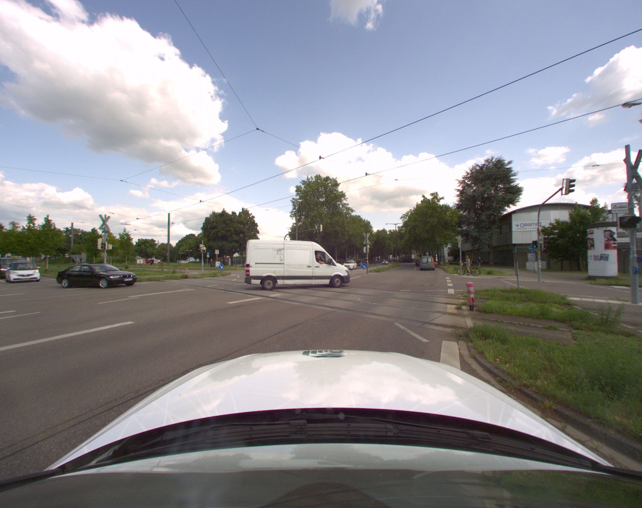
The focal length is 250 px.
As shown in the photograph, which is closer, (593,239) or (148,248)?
(593,239)

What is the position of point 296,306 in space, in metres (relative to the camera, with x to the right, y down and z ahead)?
(-0.82, 1.67, 8.08)

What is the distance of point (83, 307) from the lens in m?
7.99

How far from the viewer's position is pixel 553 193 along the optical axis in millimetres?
15064

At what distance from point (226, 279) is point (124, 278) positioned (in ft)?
21.4

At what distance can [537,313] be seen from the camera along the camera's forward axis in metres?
6.63

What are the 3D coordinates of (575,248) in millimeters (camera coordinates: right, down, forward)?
(27184, -568, 27208)

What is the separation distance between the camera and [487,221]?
40321 mm

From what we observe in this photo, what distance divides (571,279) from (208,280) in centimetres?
2761

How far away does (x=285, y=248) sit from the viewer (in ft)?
43.0

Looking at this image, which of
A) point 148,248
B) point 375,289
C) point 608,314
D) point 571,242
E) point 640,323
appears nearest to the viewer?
point 640,323

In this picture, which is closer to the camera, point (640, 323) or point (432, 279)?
point (640, 323)

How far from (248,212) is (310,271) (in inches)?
1929

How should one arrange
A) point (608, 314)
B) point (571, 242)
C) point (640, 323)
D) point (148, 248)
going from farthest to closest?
point (148, 248) → point (571, 242) → point (608, 314) → point (640, 323)

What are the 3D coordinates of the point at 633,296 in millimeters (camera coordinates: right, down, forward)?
(12128, 1621, 9909)

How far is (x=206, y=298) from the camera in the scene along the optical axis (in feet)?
31.4

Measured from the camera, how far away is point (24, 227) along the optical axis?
33.3 metres

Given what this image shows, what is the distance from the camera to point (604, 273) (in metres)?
18.4

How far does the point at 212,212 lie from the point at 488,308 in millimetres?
55036

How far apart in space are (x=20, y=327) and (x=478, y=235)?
157ft

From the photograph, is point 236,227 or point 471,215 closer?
point 471,215

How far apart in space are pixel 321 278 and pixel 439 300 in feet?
20.0

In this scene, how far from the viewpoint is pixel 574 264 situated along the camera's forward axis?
30.1 meters
